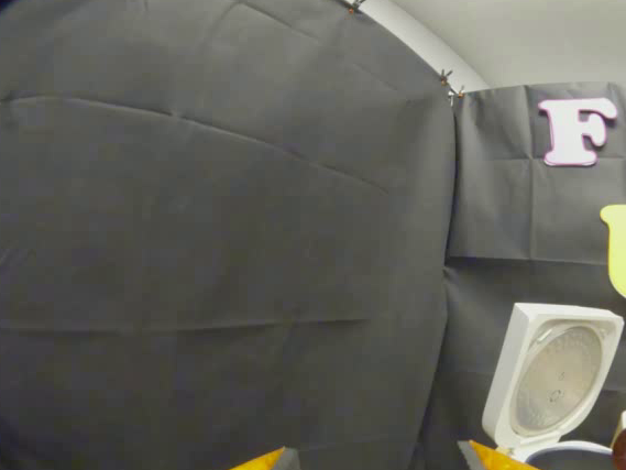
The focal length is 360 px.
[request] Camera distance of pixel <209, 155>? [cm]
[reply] roughly 63.5 cm
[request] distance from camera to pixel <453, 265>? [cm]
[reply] roughly 113.3 cm
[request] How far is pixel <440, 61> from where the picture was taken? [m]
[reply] roughly 2.506 m
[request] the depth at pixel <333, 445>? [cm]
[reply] roughly 75.5 cm
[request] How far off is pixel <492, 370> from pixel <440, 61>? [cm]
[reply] roughly 274.2 cm
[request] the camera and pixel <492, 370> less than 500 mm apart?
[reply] no
